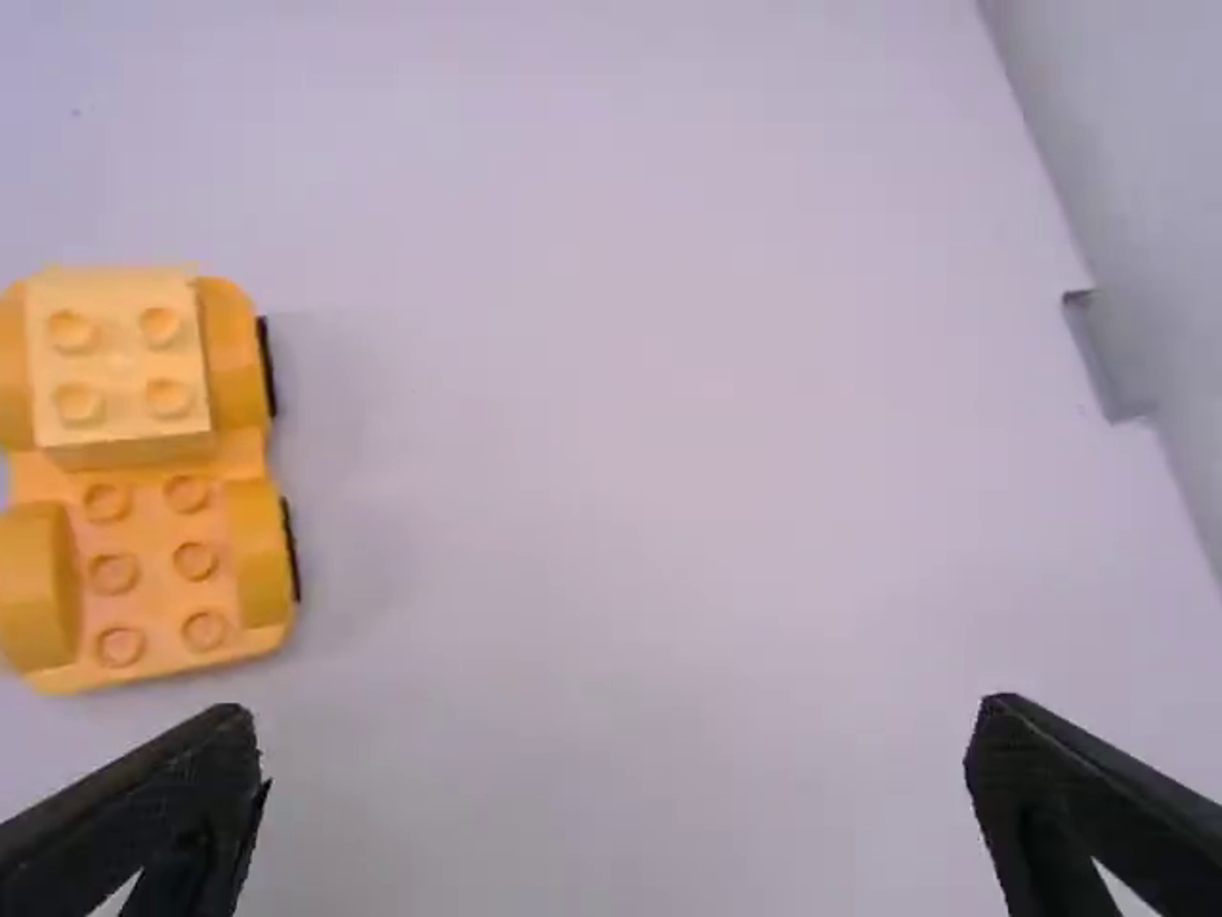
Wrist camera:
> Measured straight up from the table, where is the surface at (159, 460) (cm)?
2.6
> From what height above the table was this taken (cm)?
21.0
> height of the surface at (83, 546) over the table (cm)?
2.2
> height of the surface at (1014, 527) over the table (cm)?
0.0
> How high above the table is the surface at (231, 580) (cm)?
2.2
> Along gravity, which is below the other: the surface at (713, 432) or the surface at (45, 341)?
surface at (713, 432)
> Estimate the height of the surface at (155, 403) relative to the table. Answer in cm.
3.9
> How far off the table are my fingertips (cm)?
11.7
